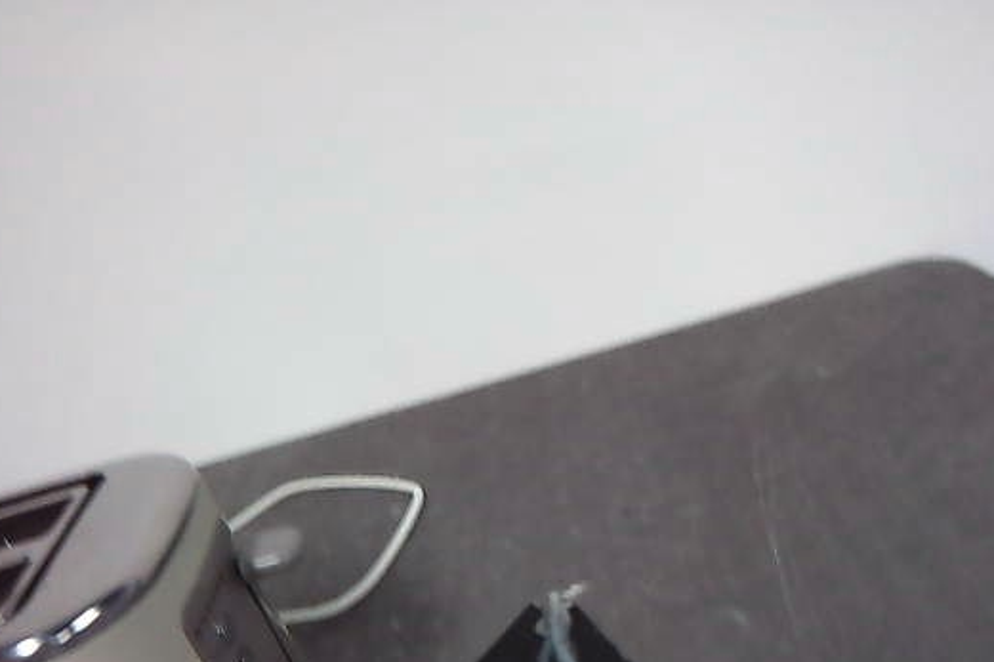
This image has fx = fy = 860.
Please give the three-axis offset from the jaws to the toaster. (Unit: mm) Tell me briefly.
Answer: It needs 165 mm left, 112 mm down and 155 mm forward.
